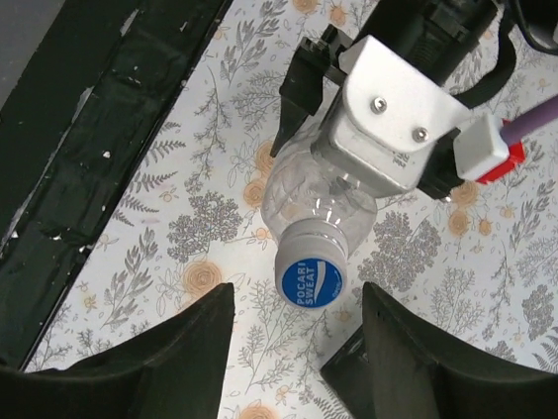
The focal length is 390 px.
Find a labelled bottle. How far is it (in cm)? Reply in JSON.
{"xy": [317, 215], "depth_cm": 17.7}
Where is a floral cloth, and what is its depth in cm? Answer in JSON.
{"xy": [509, 266], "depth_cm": 49.8}
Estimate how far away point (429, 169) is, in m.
0.155
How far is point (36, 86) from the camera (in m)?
0.357
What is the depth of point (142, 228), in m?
0.388
